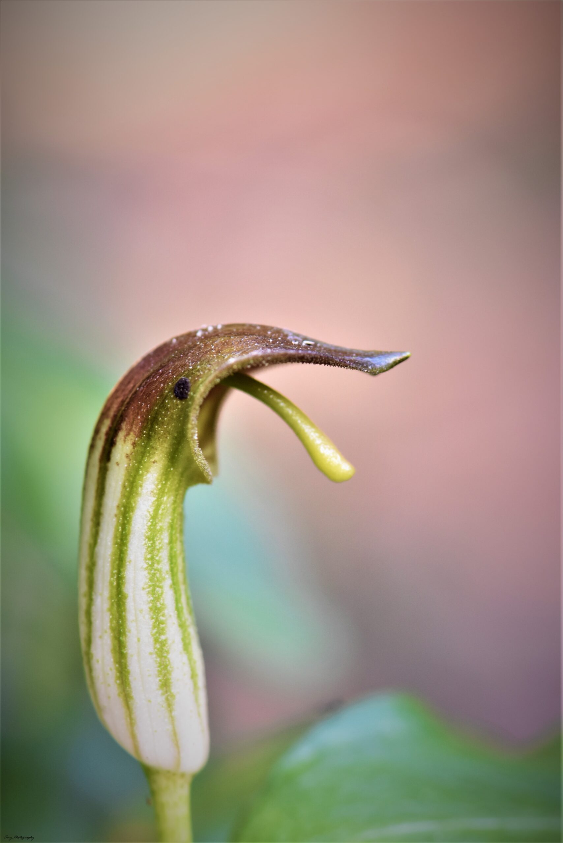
Operator: how long the white and green striped tube at column 151, row 540 is?
1. 31.0 centimeters 2. 4.6 centimeters 3. 8.7 centimeters 4. 16.4 centimeters
Robot: 2
Operator: Find the distance between the white and green striped tube at column 151, row 540 and the camera.
1. 6.6 centimeters 2. 13.9 centimeters 3. 29.3 centimeters
Robot: 1
